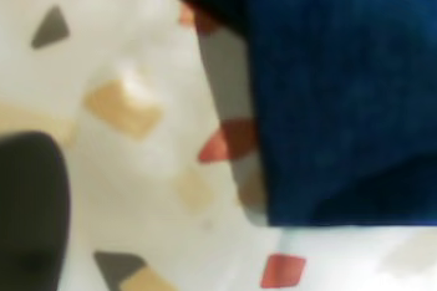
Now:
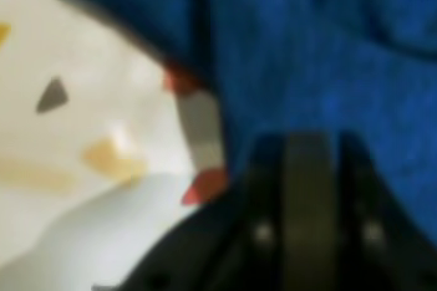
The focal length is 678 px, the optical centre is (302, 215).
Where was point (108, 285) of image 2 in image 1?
[114, 251]
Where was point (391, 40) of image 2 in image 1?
out of view
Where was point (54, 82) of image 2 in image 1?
[52, 11]
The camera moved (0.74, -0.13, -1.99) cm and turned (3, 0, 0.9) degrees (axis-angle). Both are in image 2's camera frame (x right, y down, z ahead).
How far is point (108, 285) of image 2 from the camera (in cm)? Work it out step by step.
Match in image 1: (114, 251)
Lens distortion: small
Corrected for the turn = (114, 251) rotated by (-3, 0, -0.9) degrees = (114, 290)
Shift in x = 114 - 108 = 6 px, too small to triangulate
Estimated depth ≈ 14.2 cm
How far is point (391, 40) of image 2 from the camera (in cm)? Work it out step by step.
Match in image 1: out of view, so can't triangulate
Estimated depth ≈ 14.9 cm
